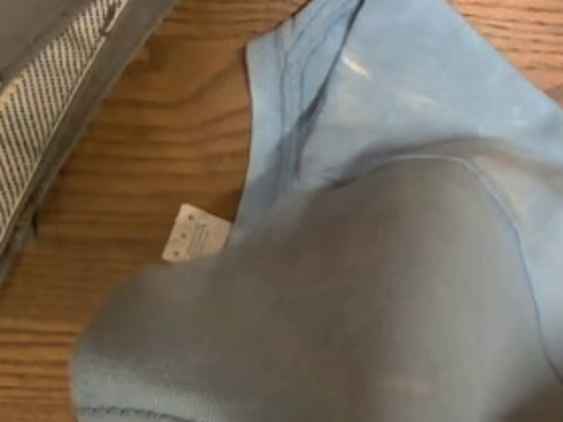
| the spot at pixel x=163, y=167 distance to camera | 28 centimetres. |
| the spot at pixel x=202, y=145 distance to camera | 28 centimetres. |
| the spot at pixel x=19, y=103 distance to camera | 22 centimetres. |
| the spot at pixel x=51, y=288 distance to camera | 30 centimetres. |
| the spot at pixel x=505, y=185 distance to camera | 27 centimetres. |
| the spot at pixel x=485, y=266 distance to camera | 27 centimetres. |
